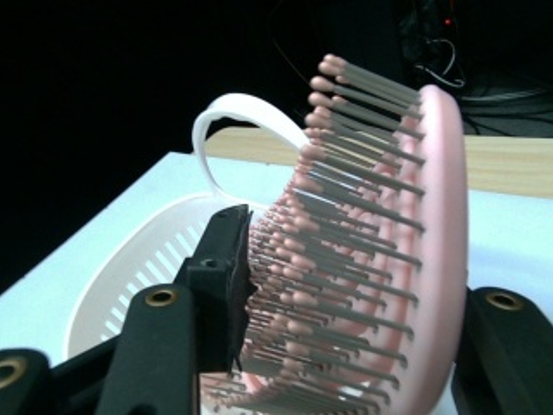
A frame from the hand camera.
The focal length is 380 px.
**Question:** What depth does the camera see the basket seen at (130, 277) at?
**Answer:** 20.6 cm

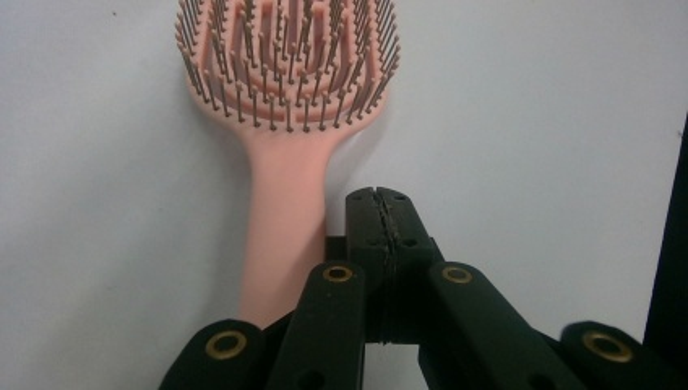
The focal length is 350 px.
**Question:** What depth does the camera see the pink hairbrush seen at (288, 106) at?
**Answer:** 11.1 cm

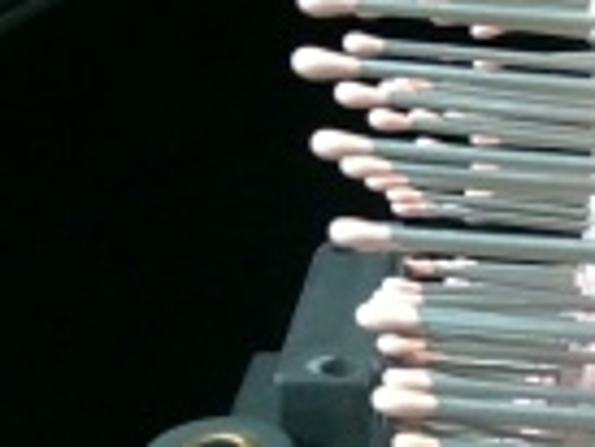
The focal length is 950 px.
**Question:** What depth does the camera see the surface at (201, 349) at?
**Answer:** 112.6 cm

